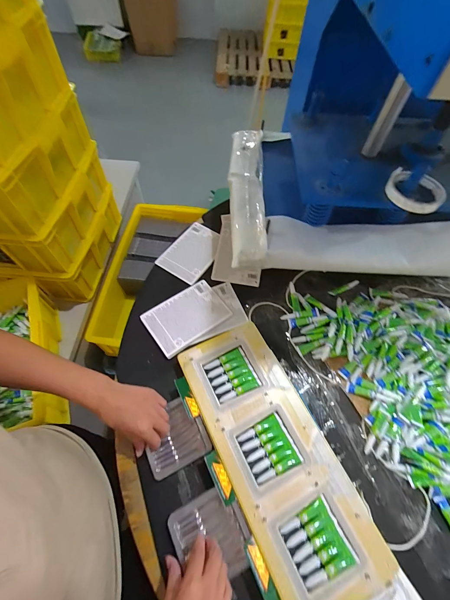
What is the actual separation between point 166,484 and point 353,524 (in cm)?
29.4

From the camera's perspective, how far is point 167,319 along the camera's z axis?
58.9 centimetres

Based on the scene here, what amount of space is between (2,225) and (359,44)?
0.899 metres

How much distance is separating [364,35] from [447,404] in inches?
32.04

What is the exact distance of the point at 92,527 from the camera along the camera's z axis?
0.333m

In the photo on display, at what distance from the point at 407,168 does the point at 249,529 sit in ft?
2.113

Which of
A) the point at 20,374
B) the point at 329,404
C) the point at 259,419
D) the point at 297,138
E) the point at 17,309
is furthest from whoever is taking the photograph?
the point at 17,309

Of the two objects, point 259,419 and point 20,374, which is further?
point 259,419

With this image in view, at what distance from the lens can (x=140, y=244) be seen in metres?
0.990

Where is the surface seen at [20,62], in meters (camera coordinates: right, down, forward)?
(-0.358, -0.416, 0.475)

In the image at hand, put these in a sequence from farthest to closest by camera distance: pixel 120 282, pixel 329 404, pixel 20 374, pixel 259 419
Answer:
1. pixel 120 282
2. pixel 329 404
3. pixel 259 419
4. pixel 20 374

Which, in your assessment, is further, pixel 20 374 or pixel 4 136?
pixel 4 136

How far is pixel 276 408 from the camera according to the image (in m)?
0.482

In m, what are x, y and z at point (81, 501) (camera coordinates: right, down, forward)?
(-0.181, 0.253, 0.342)

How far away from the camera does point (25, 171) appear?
528mm

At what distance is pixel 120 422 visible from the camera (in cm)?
40.6

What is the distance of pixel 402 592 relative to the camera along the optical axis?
1.276ft

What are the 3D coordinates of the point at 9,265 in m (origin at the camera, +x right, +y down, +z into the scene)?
(-0.557, -0.089, 0.703)

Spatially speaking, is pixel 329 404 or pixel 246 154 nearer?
pixel 329 404

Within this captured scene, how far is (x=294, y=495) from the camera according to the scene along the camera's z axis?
420 millimetres

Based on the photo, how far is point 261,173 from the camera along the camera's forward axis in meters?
0.604

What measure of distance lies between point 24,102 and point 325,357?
75.0cm

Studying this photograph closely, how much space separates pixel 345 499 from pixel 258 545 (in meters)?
0.148
